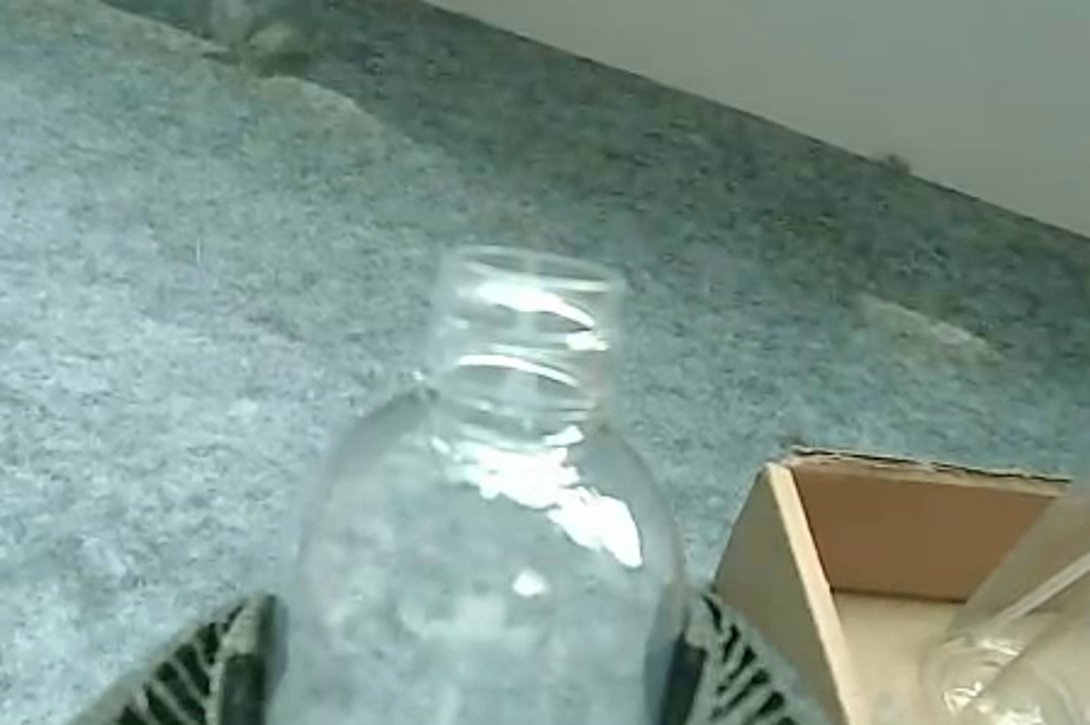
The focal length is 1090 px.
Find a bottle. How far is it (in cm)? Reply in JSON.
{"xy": [482, 616], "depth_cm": 11.0}
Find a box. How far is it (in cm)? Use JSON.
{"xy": [855, 553], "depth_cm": 25.5}
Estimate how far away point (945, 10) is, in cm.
39.0
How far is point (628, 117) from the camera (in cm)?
42.3
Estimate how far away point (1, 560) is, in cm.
23.6
